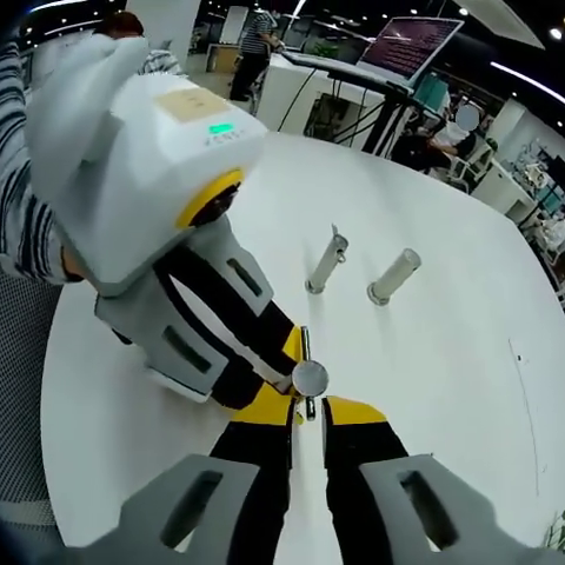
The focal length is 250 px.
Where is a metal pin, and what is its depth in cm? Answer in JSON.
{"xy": [310, 378], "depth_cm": 12.0}
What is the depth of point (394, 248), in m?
0.31
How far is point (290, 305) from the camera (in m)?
0.22
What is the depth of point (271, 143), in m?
0.39
